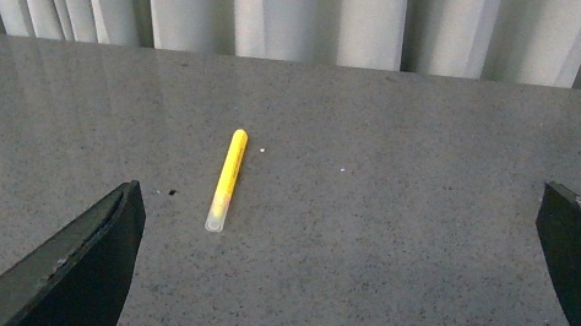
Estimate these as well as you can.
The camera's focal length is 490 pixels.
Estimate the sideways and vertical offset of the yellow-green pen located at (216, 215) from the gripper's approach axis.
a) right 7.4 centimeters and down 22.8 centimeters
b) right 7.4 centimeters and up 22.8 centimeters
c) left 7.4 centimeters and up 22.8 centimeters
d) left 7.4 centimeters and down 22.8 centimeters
d

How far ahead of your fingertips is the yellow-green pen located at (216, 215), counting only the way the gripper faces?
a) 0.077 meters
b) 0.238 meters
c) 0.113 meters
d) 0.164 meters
b

